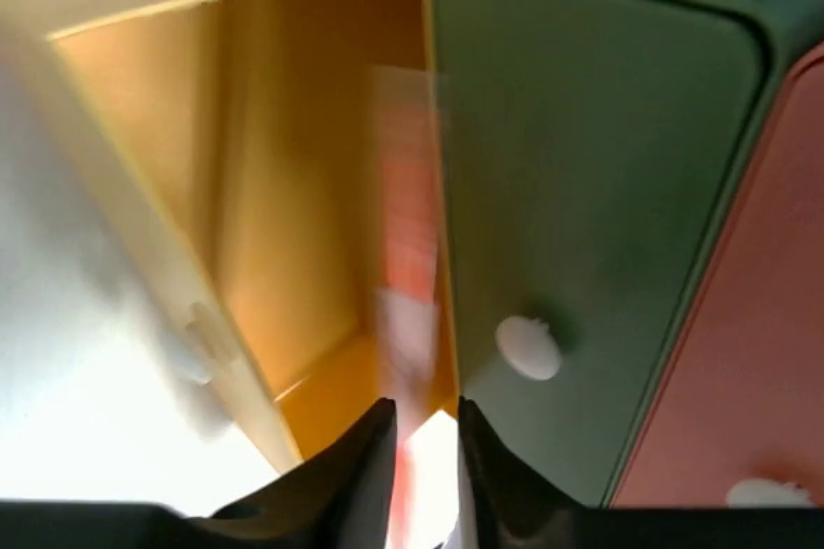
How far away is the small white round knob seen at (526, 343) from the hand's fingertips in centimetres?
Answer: About 3.5 cm from the small white round knob seen at (526, 343).
